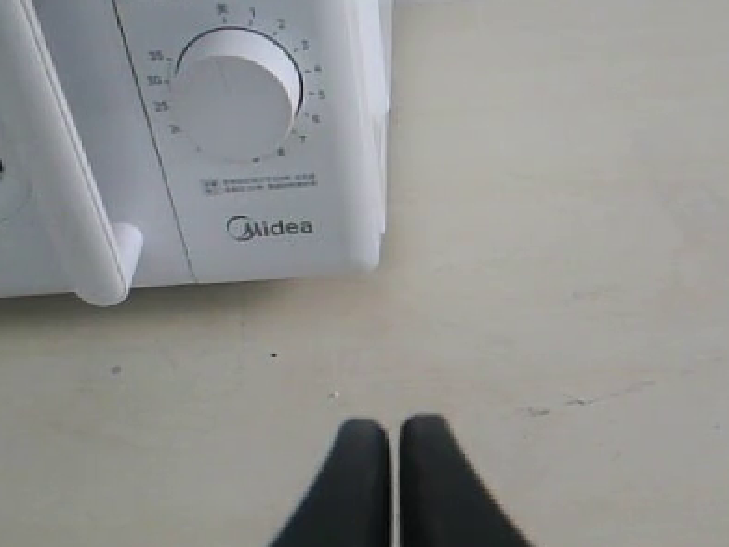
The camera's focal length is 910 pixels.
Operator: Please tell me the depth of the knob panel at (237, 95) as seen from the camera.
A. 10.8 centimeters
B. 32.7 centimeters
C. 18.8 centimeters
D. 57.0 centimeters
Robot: B
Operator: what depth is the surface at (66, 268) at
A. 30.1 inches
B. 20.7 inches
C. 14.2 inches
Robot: C
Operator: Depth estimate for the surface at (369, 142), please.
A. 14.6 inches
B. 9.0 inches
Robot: A
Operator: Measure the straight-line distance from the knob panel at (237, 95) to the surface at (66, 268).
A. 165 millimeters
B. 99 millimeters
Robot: B
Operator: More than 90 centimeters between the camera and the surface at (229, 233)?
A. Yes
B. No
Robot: B
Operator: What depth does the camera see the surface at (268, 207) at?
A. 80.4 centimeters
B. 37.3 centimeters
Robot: B
